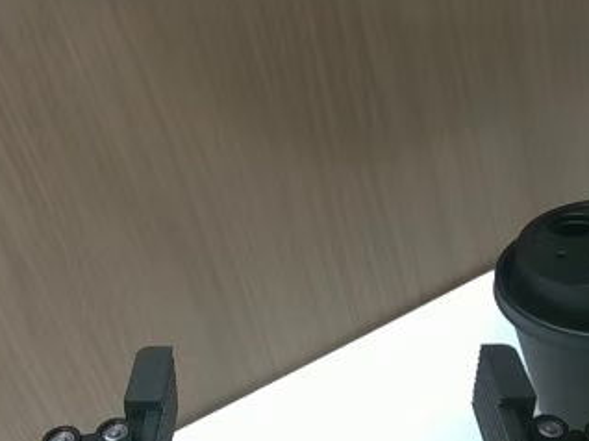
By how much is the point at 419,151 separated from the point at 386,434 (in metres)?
0.164

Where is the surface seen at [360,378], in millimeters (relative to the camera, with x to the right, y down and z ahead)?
(38, 91, 419)

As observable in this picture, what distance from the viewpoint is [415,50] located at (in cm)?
41.0

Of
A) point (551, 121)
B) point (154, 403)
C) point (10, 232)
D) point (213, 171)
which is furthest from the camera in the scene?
point (551, 121)

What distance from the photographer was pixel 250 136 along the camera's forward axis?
0.384m

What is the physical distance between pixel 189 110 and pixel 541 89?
0.228 metres

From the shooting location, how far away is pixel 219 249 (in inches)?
15.58

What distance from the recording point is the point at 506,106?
0.449 metres

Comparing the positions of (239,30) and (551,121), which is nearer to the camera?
(239,30)

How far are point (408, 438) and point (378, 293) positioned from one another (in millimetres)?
104

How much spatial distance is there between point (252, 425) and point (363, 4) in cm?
23.7

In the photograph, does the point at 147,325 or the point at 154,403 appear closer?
the point at 154,403

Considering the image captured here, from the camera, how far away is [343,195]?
0.419 m

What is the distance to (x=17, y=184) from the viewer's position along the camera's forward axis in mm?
342

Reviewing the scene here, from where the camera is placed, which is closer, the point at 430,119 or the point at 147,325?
the point at 147,325

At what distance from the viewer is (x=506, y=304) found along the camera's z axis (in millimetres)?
272

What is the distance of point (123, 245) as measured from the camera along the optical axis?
1.222ft

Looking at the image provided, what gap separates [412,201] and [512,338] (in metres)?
0.098

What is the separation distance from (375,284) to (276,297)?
6.5 centimetres

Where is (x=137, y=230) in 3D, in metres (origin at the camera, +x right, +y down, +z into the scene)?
(-0.080, 0.005, 0.373)

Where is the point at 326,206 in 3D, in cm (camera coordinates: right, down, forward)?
(1.8, -0.8, 41.6)

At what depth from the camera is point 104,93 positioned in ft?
1.136

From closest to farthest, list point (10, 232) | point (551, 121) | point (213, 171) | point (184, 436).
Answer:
point (10, 232)
point (213, 171)
point (184, 436)
point (551, 121)
